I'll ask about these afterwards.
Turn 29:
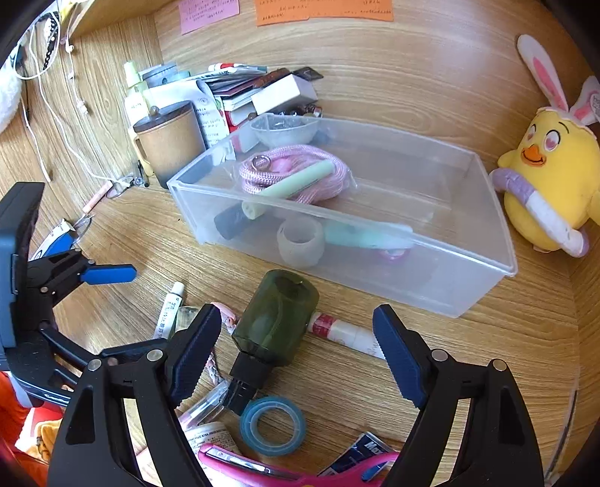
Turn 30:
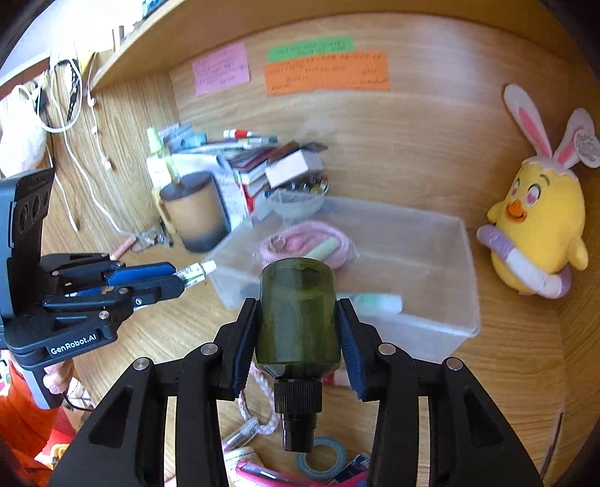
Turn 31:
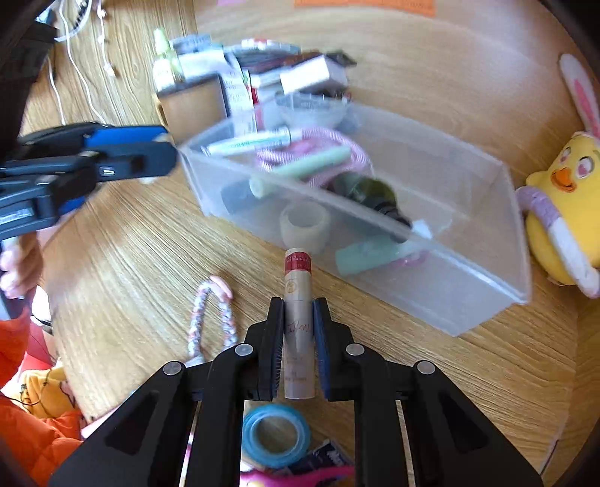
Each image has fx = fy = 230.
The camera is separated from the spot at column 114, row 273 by 18.0 centimeters.
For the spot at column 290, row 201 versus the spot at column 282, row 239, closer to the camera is the spot at column 290, row 201.
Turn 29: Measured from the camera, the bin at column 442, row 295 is 13.3 centimeters away.
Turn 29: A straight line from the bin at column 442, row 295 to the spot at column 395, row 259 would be 4.9 centimeters long.
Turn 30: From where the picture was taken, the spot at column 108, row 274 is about 14.1 centimeters away.
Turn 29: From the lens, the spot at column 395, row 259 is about 12.9 centimeters away.
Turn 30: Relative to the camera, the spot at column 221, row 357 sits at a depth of 7.5 centimeters.
